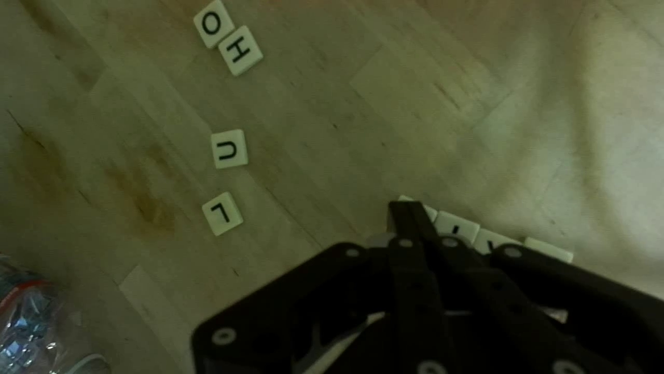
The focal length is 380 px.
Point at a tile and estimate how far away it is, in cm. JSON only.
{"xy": [238, 47], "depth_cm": 19.6}
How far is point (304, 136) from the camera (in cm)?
19.2
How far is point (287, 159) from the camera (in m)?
0.196
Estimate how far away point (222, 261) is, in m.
0.213
